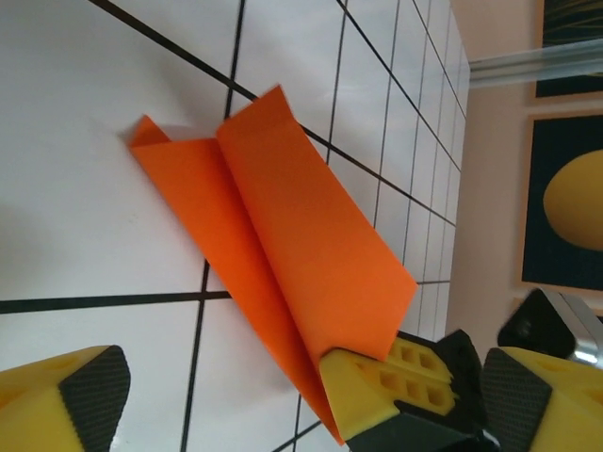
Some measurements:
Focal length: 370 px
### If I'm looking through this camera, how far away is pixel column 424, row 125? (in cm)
46 centimeters

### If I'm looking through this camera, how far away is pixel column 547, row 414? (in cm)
7 centimeters

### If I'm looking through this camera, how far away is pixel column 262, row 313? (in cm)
19 centimeters

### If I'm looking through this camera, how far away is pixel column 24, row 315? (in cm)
11 centimeters

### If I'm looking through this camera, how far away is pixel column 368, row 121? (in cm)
31 centimeters

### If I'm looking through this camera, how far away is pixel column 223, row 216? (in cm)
17 centimeters

